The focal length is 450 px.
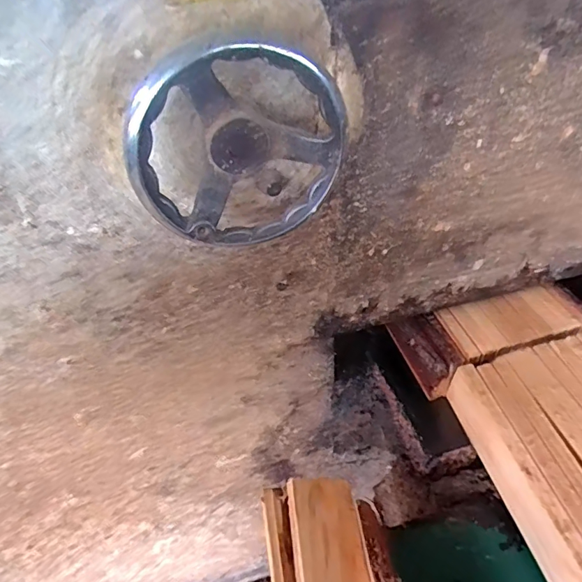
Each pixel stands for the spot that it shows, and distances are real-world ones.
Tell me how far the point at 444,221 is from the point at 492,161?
78mm

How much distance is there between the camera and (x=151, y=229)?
411mm

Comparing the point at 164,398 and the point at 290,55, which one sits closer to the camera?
the point at 290,55

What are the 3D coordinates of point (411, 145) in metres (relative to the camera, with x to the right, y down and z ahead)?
(0.115, -0.139, 0.428)

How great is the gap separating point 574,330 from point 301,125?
18.09 inches

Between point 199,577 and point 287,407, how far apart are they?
0.627 metres

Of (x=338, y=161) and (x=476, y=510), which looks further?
(x=476, y=510)

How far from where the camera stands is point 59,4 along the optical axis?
28.8 cm

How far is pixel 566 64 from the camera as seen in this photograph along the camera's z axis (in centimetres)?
41.3

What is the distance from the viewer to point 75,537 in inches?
28.91

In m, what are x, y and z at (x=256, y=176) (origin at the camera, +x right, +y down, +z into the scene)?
(-0.032, -0.105, 0.410)

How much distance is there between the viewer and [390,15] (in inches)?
13.59

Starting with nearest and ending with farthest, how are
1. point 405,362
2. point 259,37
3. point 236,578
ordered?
point 259,37 < point 405,362 < point 236,578

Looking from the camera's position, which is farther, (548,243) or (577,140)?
(548,243)

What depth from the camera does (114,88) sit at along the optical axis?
328 millimetres

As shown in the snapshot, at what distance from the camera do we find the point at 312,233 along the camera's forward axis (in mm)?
466

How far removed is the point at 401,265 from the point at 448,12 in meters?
0.260

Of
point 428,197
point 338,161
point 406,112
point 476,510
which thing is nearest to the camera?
point 338,161

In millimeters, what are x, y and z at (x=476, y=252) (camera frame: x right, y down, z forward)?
(229, -47, 551)

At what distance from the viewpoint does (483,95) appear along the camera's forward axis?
412 millimetres

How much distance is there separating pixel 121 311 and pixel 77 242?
9.2cm

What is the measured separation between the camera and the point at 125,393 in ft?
1.798

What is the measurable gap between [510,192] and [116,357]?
0.482 m
